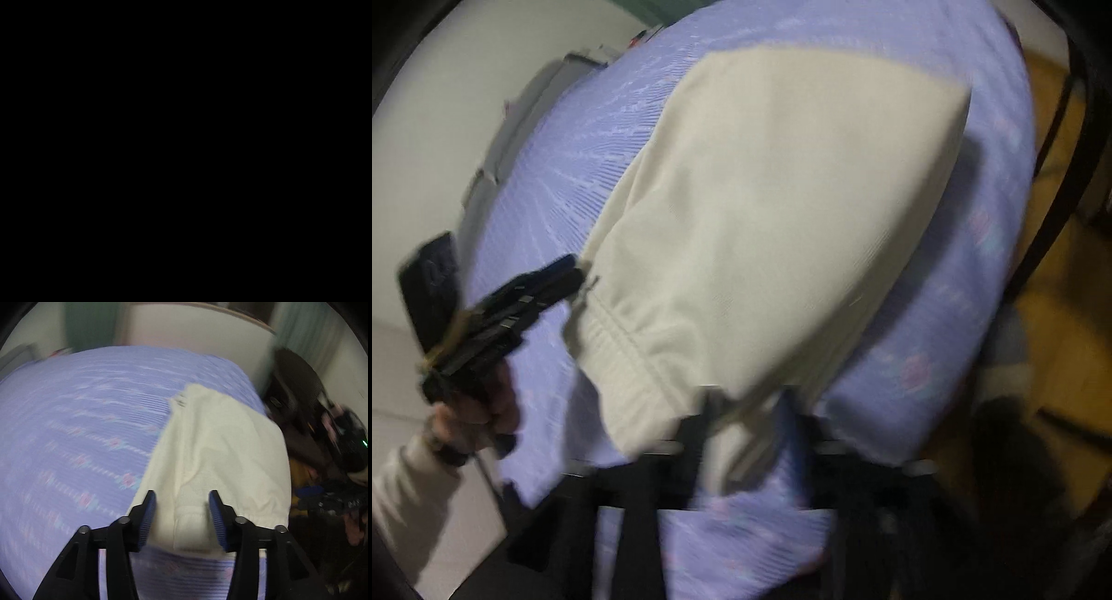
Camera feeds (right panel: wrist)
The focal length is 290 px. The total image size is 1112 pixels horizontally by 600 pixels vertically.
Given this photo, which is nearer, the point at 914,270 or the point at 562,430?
the point at 914,270

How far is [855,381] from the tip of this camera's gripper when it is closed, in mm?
57

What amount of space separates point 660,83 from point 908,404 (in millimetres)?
562

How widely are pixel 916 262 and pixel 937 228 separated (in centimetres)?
2.4

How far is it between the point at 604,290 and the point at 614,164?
10.84 inches

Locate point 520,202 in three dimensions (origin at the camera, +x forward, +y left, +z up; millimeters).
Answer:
(881, 981, 501)

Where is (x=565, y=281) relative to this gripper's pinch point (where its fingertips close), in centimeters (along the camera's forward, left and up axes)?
(8.1, 15.6, 6.7)

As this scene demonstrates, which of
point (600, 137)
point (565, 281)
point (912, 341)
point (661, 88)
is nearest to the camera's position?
point (912, 341)

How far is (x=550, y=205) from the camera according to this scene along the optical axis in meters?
0.520

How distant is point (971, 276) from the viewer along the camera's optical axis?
0.112m

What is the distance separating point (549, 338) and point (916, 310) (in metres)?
0.455

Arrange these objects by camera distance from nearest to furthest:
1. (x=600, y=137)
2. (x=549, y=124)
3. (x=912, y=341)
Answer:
1. (x=912, y=341)
2. (x=600, y=137)
3. (x=549, y=124)

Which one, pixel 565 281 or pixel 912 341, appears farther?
pixel 565 281

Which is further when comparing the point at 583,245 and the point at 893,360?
the point at 583,245

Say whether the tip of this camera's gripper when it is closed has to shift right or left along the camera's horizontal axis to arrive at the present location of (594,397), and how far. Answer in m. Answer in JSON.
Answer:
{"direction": "left", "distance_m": 0.160}

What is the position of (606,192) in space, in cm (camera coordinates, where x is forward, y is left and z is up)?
(34.0, 19.4, 17.7)

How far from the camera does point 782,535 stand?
140 mm

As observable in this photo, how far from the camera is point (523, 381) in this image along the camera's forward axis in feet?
1.426

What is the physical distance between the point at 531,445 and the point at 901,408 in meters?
0.587

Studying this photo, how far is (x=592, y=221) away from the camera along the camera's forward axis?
0.344 meters

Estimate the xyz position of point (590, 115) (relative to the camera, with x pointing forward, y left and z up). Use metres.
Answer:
(0.580, 0.448, 0.588)

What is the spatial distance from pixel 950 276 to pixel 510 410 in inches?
13.16

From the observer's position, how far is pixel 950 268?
118 mm

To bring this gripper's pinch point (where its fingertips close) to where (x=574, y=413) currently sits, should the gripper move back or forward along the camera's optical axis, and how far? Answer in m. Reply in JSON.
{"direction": "forward", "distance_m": 0.159}

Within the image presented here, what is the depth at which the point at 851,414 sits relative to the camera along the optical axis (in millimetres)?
135

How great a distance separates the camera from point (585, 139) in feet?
1.645

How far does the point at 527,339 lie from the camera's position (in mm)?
423
